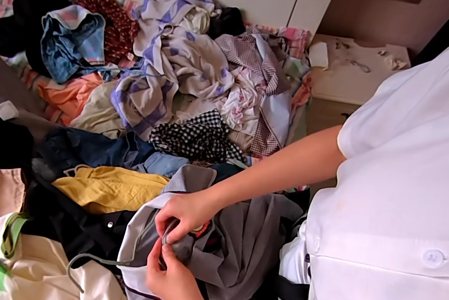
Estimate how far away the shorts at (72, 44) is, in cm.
102.7
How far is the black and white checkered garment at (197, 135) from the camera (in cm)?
87.0
